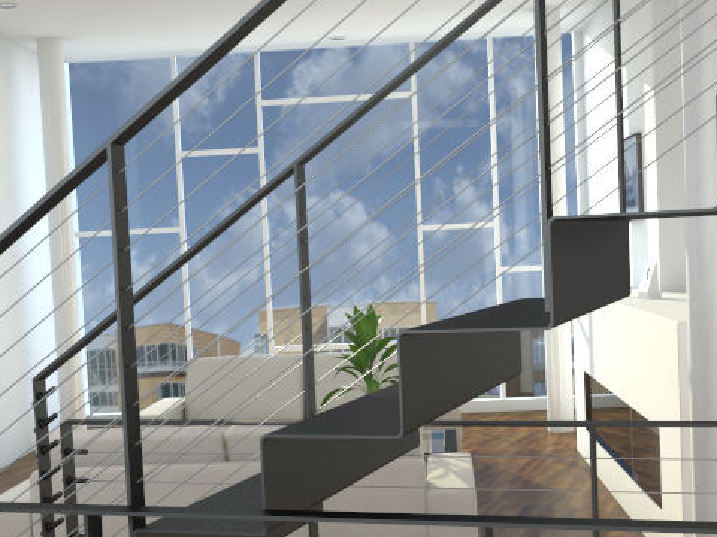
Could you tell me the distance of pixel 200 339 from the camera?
872cm

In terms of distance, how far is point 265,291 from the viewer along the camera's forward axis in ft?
28.6

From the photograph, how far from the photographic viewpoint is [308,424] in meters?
2.27

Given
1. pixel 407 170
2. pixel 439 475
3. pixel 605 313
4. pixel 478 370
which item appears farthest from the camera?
pixel 407 170

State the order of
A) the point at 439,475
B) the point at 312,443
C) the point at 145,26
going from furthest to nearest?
1. the point at 145,26
2. the point at 439,475
3. the point at 312,443

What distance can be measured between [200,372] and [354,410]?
4619 millimetres

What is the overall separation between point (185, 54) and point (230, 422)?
18.6ft

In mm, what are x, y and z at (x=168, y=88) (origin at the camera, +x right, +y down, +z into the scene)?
(-316, -297, 2200)

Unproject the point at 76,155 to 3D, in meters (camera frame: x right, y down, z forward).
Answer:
(-1.86, -0.74, 8.73)

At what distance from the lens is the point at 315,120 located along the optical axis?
8.66 m

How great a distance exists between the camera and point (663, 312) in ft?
15.3

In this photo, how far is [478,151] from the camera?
8.62 metres

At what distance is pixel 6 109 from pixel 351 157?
2249 millimetres

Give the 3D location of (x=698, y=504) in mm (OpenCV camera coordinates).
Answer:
(903, 630, 3523)

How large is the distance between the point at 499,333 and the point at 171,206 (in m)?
6.17

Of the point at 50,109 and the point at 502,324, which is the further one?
the point at 50,109

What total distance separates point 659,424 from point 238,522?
110 cm

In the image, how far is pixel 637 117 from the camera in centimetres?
660

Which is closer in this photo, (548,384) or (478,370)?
(478,370)

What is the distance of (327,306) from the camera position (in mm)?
8682

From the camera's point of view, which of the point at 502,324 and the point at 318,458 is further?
the point at 318,458

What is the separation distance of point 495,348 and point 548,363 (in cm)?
497

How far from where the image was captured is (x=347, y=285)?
8679 millimetres
